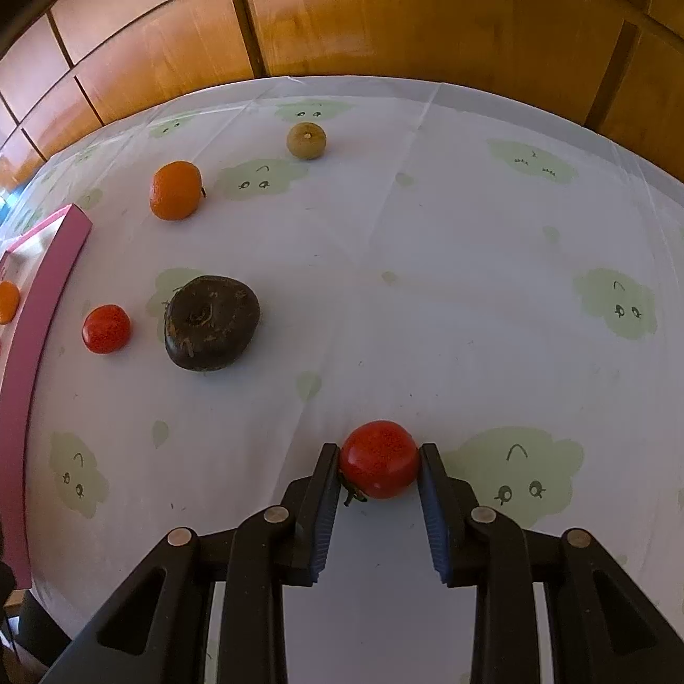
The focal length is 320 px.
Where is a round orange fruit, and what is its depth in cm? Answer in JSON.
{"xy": [176, 191], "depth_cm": 14.3}
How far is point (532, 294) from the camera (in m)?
0.142
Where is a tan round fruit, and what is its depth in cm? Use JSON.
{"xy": [308, 139], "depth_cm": 16.0}
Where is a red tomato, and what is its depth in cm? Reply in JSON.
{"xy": [378, 459], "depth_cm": 10.4}
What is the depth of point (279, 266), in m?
0.150
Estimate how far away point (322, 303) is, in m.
0.142
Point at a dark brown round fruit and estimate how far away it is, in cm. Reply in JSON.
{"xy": [211, 317], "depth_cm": 11.9}
